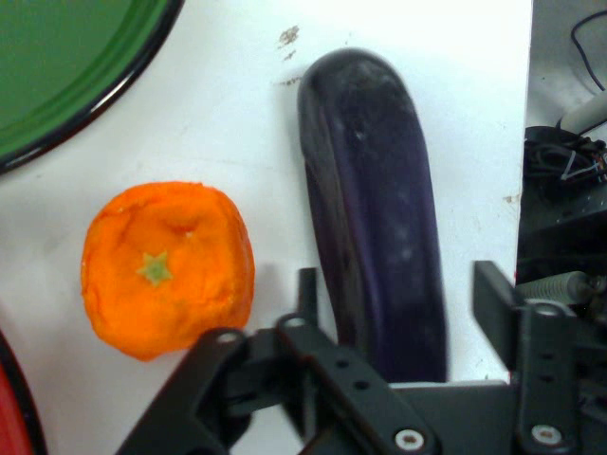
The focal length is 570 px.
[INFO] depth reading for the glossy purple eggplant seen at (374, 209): 174 millimetres
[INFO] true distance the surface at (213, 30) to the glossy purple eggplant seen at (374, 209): 111 millimetres
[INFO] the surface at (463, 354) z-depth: 222 millimetres
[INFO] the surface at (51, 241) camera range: 214 millimetres
